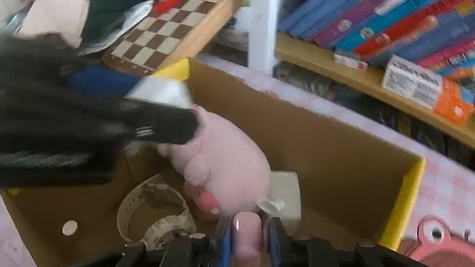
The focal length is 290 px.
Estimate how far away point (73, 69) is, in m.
0.124
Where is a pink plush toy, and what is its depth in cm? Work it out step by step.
Position in the image: (225, 170)
Endpoints: (185, 182), (252, 141)
Apparent span = sqrt((252 - 185)**2 + (182 - 141)**2) = 79 px
Actual span ~ 6.3 cm
Depth = focal length * actual span / apparent span = 290 * 6.3 / 79 = 23.1 cm
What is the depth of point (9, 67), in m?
0.097
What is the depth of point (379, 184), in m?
0.216
